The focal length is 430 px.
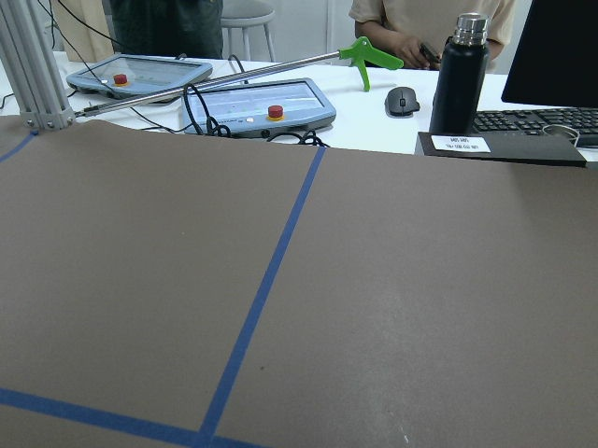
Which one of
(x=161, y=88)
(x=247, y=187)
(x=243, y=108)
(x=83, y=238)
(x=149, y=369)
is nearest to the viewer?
(x=149, y=369)

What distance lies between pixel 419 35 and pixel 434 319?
1018mm

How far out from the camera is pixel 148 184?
0.500 m

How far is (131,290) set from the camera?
1.194ft

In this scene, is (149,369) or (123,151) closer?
(149,369)

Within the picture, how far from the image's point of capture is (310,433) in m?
0.265

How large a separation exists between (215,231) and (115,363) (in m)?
0.160

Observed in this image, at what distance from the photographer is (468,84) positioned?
2.154 ft

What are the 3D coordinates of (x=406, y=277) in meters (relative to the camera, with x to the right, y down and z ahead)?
(0.093, 0.048, 0.373)

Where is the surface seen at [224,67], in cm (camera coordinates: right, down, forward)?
(-18.6, -38.7, 107.5)

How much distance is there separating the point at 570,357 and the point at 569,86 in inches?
16.30

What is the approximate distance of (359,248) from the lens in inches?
15.93

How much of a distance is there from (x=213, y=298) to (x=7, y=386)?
15.1 centimetres

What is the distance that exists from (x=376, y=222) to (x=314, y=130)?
1.383 feet

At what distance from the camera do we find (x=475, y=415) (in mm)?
273

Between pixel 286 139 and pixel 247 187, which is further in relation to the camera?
pixel 286 139

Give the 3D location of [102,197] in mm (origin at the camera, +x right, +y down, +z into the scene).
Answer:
(-219, -28, 478)

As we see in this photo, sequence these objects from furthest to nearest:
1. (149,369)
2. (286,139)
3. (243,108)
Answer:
(243,108)
(286,139)
(149,369)

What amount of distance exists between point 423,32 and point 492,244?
913mm

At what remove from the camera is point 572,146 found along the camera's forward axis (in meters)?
0.633

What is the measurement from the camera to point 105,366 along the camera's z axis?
0.304 metres

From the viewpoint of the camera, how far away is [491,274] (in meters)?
0.374

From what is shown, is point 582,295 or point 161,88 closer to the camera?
point 582,295
